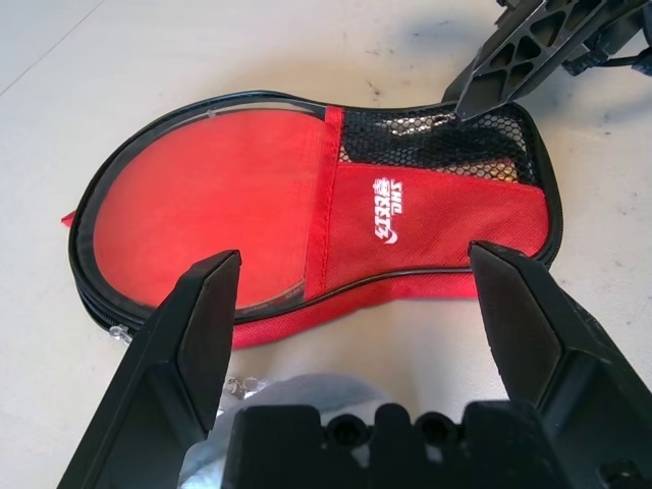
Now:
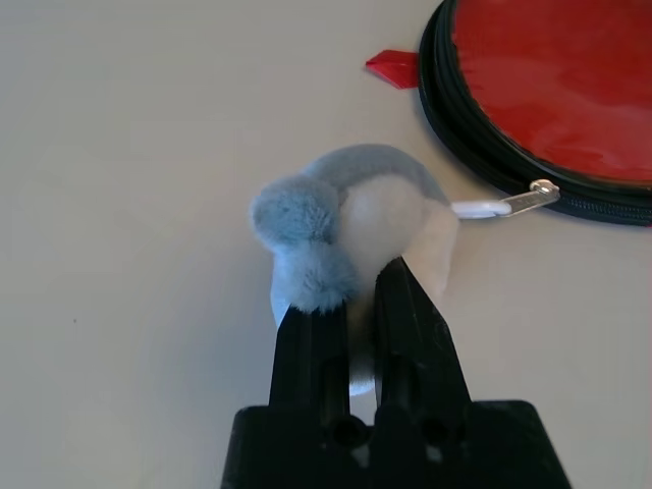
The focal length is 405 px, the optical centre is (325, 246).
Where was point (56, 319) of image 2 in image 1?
out of view
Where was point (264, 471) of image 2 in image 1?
on the gripper
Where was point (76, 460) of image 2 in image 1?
out of view
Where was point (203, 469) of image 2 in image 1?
out of view
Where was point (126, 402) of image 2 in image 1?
out of view
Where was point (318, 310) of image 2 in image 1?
out of view
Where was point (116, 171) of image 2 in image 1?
out of view
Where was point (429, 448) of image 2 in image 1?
on the gripper
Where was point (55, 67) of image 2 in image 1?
out of view
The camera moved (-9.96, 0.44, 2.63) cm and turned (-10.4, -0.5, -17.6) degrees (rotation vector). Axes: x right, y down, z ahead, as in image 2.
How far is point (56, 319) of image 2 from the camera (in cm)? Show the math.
Match in image 1: out of view, so can't triangulate
Depth by eye ~ 16.8 cm
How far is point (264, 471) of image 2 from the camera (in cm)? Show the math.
Match in image 1: it moves with the camera, so can't triangulate
Depth by eye ~ 5.5 cm
